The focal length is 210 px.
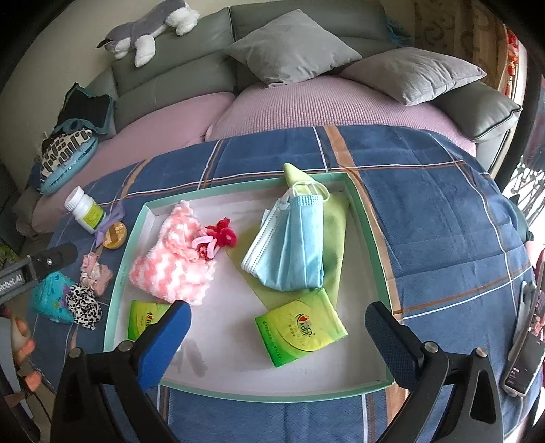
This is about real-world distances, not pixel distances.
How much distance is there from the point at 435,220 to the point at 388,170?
106 mm

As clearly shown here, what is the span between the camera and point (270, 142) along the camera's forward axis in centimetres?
35.7

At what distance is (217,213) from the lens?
267 mm

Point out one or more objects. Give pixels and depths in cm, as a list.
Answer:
- cloth (335, 225): 20.5 cm

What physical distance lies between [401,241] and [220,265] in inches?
7.99

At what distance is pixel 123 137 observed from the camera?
0.653 m

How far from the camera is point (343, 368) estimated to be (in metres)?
0.150

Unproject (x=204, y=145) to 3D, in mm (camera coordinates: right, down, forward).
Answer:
(-154, -203, 398)

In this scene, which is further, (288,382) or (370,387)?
(288,382)

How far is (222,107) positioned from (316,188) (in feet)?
2.228

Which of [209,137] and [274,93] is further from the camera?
[274,93]

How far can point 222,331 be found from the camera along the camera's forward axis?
18.4 cm

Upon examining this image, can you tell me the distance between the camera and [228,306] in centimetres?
19.7

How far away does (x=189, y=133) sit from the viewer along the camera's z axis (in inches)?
20.17

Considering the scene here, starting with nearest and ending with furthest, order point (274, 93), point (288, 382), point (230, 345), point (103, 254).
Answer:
point (288, 382), point (230, 345), point (103, 254), point (274, 93)

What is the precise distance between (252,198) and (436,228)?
0.236 metres

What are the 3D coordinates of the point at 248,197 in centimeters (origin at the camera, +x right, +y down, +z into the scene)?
(-3.5, -5.6, 26.6)

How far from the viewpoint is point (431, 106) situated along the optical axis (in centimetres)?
40.6
